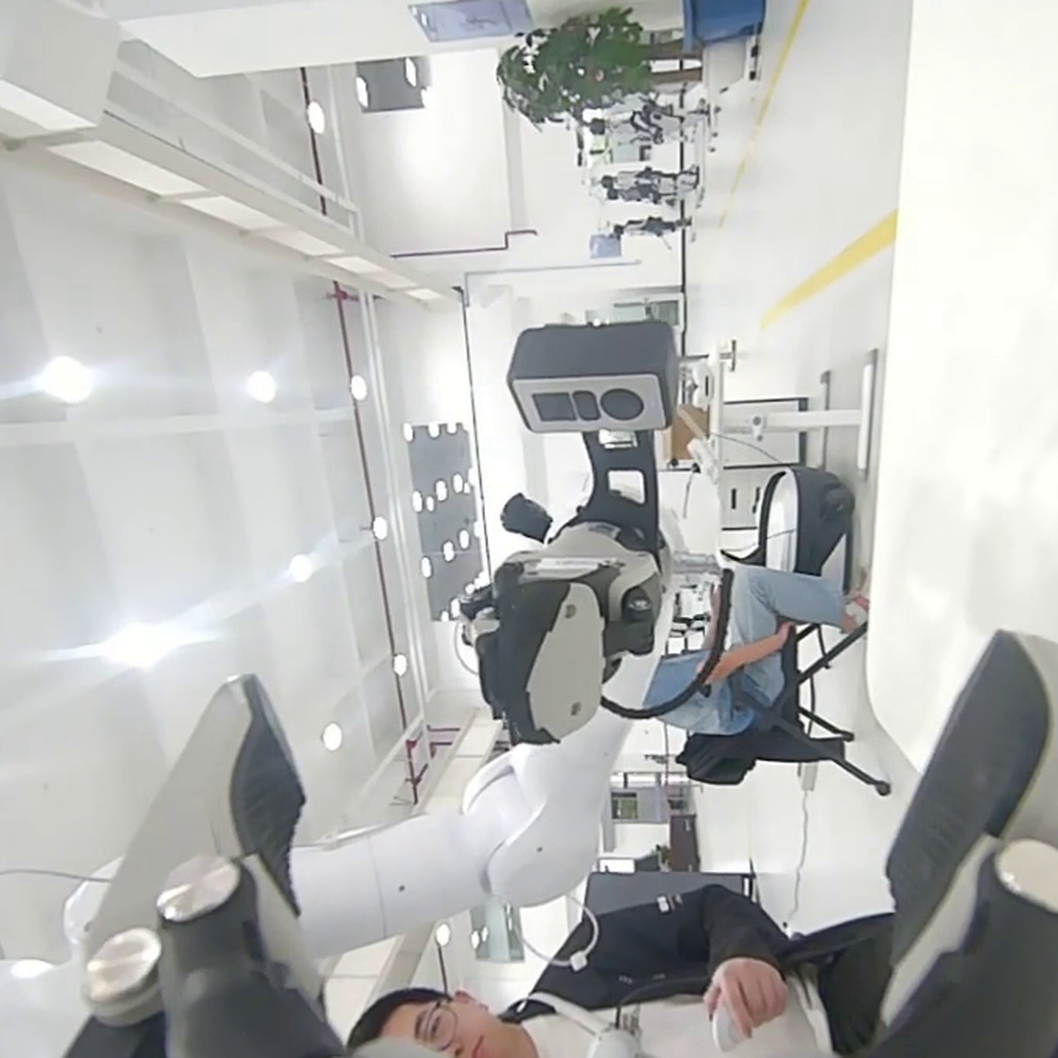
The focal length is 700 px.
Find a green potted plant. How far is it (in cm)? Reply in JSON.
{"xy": [566, 67], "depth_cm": 450.4}
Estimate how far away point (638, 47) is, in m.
4.391
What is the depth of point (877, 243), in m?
2.517
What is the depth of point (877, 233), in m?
2.515
